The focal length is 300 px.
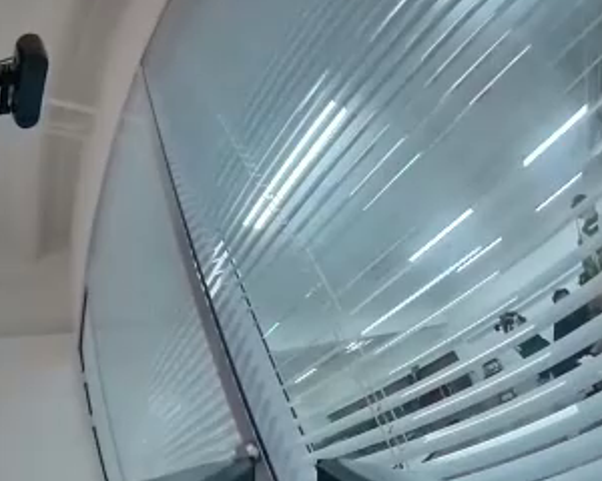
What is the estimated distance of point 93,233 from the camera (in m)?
1.087

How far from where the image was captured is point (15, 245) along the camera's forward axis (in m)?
1.668

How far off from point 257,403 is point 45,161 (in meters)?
1.990

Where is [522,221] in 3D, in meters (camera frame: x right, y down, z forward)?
(0.142, -0.018, 0.176)

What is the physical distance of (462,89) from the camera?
0.700 ft

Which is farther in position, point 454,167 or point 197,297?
point 197,297

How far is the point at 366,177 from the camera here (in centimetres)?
26.4

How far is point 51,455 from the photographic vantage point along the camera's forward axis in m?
1.062

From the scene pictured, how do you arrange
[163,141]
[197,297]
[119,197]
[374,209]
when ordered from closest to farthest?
[374,209] → [197,297] → [163,141] → [119,197]

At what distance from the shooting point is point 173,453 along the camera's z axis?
452 millimetres

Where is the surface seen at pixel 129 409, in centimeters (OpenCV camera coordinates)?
(-46.6, 44.1, 65.4)

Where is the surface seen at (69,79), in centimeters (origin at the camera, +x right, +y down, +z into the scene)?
(-118.3, -91.7, 132.0)

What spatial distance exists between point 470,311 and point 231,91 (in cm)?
42.3

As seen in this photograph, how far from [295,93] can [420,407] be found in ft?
1.104

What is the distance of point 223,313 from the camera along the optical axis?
37.1 centimetres

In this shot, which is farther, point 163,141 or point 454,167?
point 163,141

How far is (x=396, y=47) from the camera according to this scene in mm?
256

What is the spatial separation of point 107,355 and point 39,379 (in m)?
1.093

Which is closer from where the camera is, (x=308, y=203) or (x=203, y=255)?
(x=308, y=203)

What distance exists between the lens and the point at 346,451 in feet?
0.756

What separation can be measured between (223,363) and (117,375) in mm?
645

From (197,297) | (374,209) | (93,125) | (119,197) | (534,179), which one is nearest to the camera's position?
(534,179)

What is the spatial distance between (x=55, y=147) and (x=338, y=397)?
6.654 ft
